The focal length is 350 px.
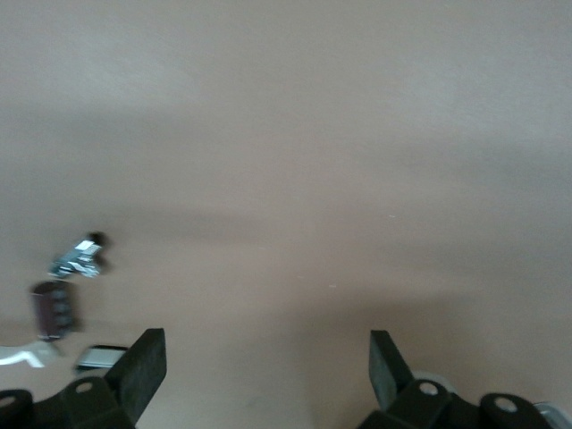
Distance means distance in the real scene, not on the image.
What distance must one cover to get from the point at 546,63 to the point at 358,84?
6.30 inches

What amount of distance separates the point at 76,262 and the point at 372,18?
36.4 centimetres

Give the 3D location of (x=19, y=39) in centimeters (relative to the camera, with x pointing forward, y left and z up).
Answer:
(30.8, 24.1, 16.0)

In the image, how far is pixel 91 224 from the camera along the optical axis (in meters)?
0.359

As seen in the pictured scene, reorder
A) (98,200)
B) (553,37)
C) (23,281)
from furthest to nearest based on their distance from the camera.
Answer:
(23,281), (98,200), (553,37)

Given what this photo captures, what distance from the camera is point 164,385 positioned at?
419 mm

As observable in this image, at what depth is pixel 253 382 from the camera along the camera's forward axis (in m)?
0.410

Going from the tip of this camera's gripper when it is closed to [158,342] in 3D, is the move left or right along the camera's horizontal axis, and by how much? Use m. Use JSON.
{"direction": "left", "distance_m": 0.044}

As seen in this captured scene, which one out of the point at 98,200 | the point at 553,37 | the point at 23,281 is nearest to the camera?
the point at 553,37

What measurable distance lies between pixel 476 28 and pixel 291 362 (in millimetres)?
378

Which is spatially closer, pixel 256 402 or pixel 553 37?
pixel 553 37

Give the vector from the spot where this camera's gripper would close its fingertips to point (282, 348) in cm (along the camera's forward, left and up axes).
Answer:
(23.0, -0.4, -8.6)

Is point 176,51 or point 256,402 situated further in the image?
point 256,402

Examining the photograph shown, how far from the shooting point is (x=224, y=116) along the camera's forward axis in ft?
1.050

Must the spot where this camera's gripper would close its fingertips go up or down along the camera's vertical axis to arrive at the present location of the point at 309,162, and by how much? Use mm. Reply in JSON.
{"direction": "up", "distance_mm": 116}

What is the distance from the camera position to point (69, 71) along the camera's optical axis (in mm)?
314

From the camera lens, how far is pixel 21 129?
33.2 centimetres

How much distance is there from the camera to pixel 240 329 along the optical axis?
0.389 meters

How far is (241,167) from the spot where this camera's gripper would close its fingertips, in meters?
0.206

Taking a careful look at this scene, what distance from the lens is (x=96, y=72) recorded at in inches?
12.35

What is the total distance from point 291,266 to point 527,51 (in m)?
0.287

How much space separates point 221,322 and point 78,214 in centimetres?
18.9

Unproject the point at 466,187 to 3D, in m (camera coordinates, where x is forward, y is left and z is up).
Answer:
(0.330, -0.170, 0.030)

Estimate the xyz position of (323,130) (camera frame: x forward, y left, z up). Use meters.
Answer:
(0.320, -0.032, 0.081)

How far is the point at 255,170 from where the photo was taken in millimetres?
334

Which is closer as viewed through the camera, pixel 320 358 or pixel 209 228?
pixel 209 228

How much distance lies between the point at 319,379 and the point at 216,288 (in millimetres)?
164
